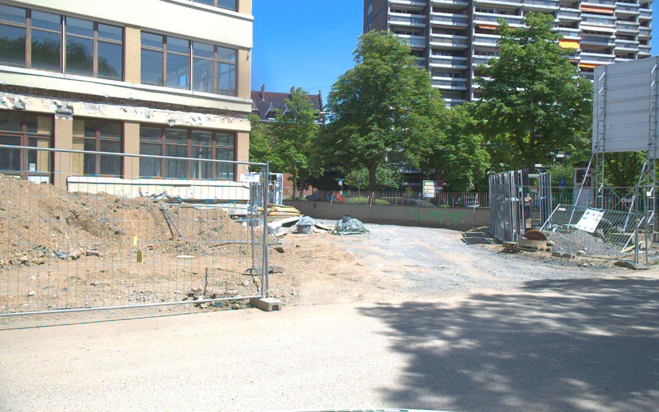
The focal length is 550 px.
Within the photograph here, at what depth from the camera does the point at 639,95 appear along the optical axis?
72.9 ft

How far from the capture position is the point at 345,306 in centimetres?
817

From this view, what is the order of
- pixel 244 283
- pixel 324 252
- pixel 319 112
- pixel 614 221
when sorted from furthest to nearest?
pixel 319 112 → pixel 614 221 → pixel 324 252 → pixel 244 283

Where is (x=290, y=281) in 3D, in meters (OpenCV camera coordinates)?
(-0.83, 1.42, 10.40)

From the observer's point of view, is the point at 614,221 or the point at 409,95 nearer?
the point at 614,221

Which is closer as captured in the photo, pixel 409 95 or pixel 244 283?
pixel 244 283

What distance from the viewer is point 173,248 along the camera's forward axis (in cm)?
1464

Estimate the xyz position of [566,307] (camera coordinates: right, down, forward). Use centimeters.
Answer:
(353, 152, 844)

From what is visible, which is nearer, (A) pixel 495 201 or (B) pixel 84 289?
(B) pixel 84 289

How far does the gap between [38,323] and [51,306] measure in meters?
1.01

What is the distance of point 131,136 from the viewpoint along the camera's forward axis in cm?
2579

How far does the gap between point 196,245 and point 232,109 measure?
1568 cm

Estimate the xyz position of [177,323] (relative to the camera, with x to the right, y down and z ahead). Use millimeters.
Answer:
(-1945, 1420, 6848)

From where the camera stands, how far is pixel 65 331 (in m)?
6.48

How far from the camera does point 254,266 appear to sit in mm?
11389

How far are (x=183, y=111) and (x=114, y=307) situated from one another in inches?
827

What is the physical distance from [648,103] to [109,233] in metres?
20.3

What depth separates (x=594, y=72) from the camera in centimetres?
2359

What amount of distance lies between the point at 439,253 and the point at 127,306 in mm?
10903

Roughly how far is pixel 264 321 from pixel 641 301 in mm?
6157

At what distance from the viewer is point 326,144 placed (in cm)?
3981

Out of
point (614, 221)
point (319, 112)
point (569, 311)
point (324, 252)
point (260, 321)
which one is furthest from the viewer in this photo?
point (319, 112)

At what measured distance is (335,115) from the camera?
3979cm
